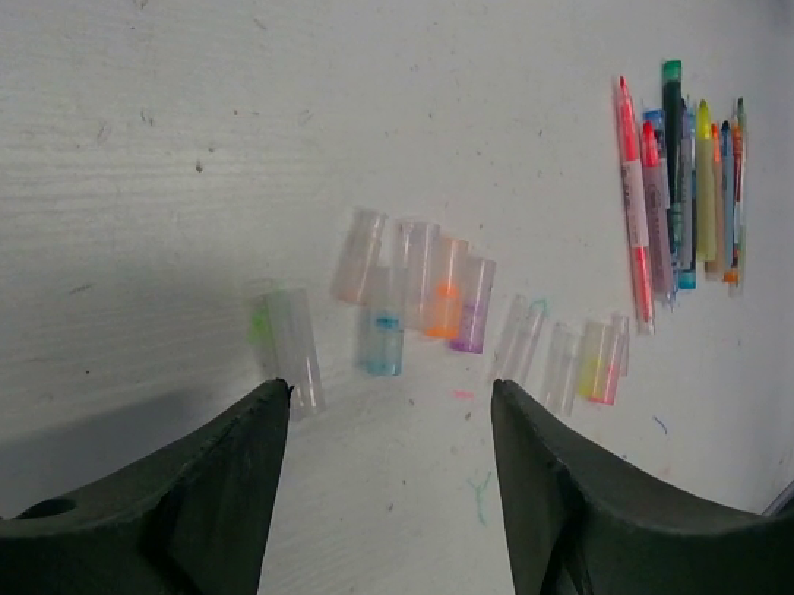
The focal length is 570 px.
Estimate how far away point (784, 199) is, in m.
0.498
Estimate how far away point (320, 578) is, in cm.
19.5
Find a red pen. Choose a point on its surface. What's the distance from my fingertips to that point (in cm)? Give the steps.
Where the fingertips would meet: at (393, 388), depth ≈ 14.8 cm
Red pen: at (630, 168), depth ≈ 31.0 cm
Forward = object depth − fingertip depth = 31.0 − 14.8 = 16.2 cm
Right of the fingertips ≈ 12.1 cm
Down from the fingertips ≈ -9.3 cm
Distance = √(forward² + right² + down²) = √(16.2² + 12.1² + (-9.3)²) = 22.3 cm
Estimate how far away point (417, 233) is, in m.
0.215
